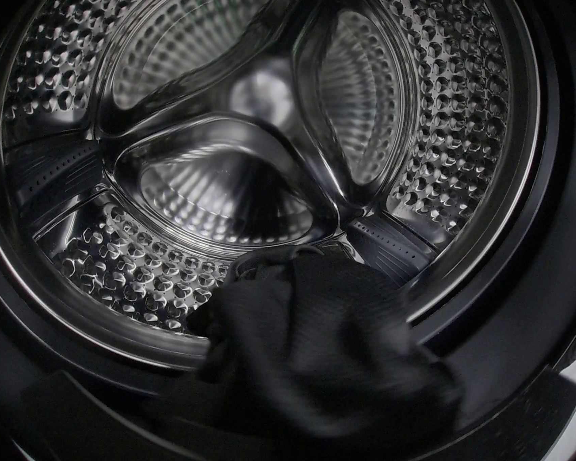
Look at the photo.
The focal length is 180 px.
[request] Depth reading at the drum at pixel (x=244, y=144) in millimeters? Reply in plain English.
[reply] The depth is 214 mm.
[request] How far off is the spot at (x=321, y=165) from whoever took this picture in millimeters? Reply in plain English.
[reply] 244 mm from the camera.
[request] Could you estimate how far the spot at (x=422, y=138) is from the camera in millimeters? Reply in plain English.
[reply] Estimated at 215 mm.
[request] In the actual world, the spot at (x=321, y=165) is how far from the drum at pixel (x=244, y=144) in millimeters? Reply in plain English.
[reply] Just about 111 mm.
